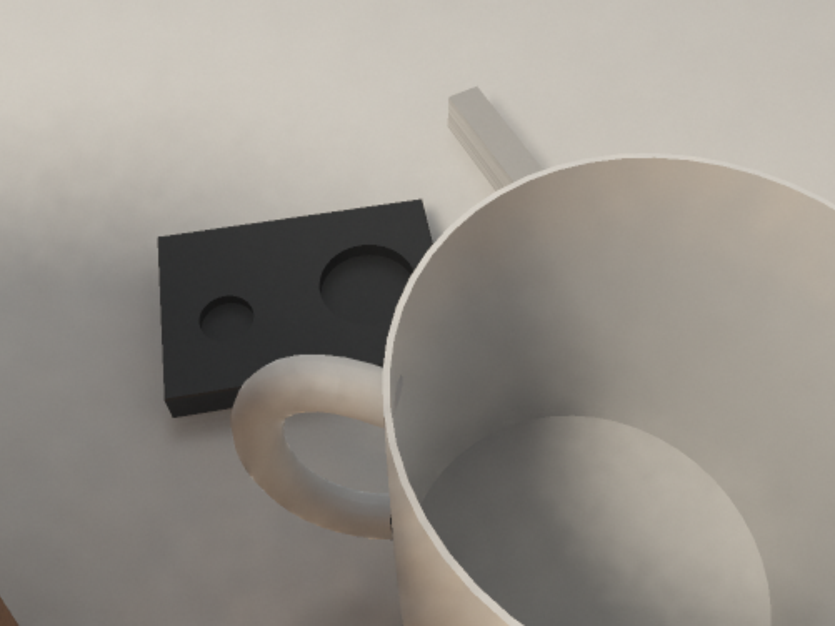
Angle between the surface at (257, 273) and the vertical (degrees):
90 degrees
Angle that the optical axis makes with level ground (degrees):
57 degrees
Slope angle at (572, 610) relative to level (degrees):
0 degrees
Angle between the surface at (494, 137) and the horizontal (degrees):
1 degree
